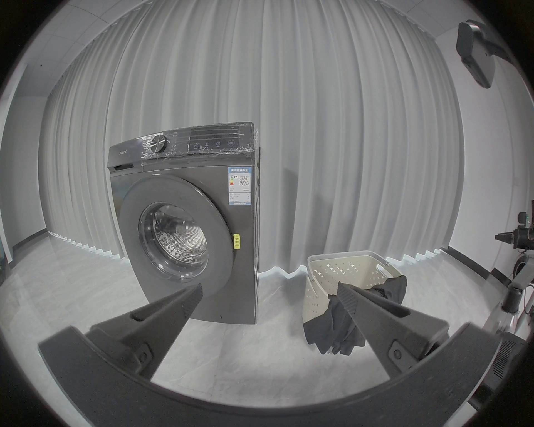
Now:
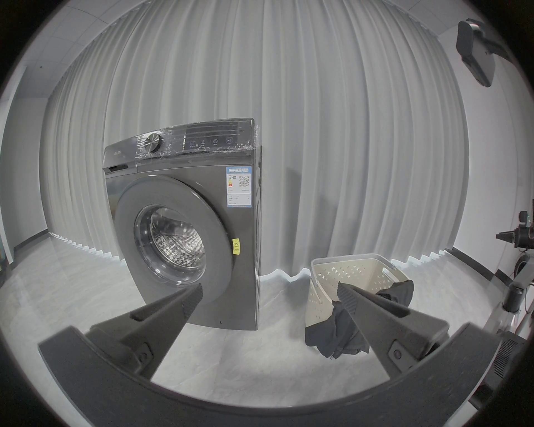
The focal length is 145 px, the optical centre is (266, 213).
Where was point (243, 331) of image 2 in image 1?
[243, 325]
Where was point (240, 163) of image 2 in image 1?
[241, 164]
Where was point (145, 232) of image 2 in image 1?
[148, 228]
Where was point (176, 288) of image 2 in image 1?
[179, 283]
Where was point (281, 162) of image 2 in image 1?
[279, 163]
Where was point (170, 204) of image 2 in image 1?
[174, 202]
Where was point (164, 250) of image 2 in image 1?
[167, 247]
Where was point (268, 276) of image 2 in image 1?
[267, 273]
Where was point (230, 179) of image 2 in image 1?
[231, 179]
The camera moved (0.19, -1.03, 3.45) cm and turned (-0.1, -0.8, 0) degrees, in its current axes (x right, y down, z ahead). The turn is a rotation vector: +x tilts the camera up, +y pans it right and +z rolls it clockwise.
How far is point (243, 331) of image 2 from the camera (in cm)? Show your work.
In image 1: (243, 325)
Lens distortion: too large to triangulate
Estimated depth: about 57.3 cm
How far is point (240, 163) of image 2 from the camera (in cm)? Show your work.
In image 1: (241, 164)
Lens distortion: small
Without the rotation = (241, 164) rotated by (0.1, 0.8, 0) degrees = (243, 164)
Parallax in x = 243 - 240 = 3 px, too small to triangulate
Estimated depth: about 36.4 cm
